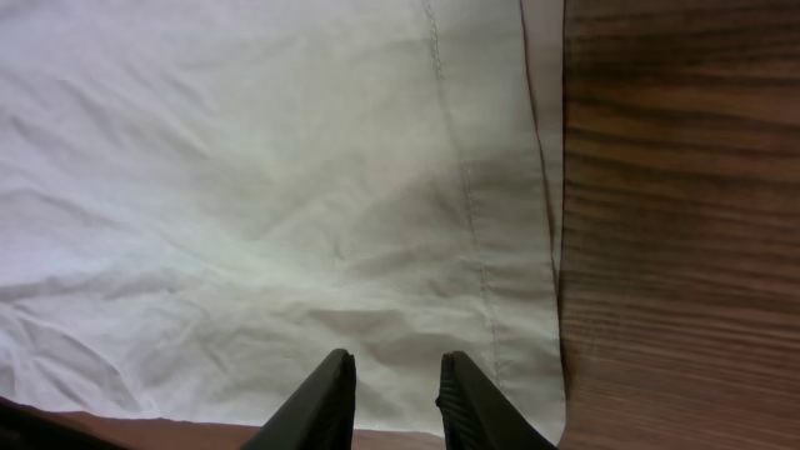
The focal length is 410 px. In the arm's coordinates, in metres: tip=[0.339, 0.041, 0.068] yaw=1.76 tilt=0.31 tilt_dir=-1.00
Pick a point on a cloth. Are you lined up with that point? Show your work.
Cloth: pixel (273, 180)
Going straight down, the gripper lands at: (454, 215)
Offset right in the picture ~ -0.081 m
Offset up in the picture ~ 0.003 m
Picture right, in the arm's axes = (cos(yaw), sin(yaw)) = (cos(1.76), sin(1.76)) = (-0.188, 0.982)
Picture up, in the arm's axes = (-sin(yaw), cos(yaw)) = (-0.982, -0.188)
Move = offset right * picture right + offset up * picture up = -0.081 * (-0.188, 0.982) + 0.003 * (-0.982, -0.188) = (0.012, -0.080) m
Target = tip + move = (0.339, 0.041) + (0.012, -0.080) = (0.351, -0.039) m
Distance to move = sqrt(0.012**2 + (-0.080)**2) = 0.081 m
Lined up (within 0.02 m)? 0.081 >= 0.02, so no
